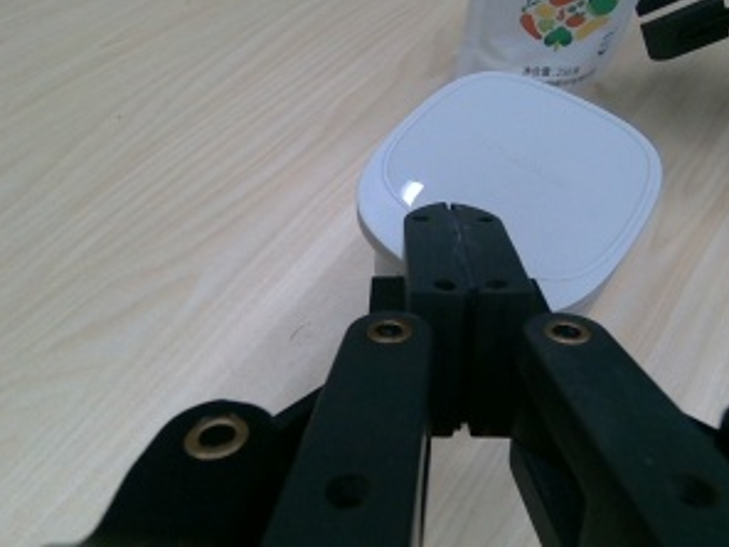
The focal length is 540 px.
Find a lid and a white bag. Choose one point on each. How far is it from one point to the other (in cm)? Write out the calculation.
Lid: pixel (506, 146), depth ≈ 16.5 cm
White bag: pixel (552, 1), depth ≈ 28.6 cm
Offset in the image plane ≈ 11.2 cm
Depth offset = 28.6 - 16.5 = 12.1 cm
Straight-line distance = √(offset in the image plane² + depth offset²) = √(11.2² + 12.1²) = 16.5 cm
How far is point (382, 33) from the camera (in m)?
0.386
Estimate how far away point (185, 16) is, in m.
0.385
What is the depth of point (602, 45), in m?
0.317
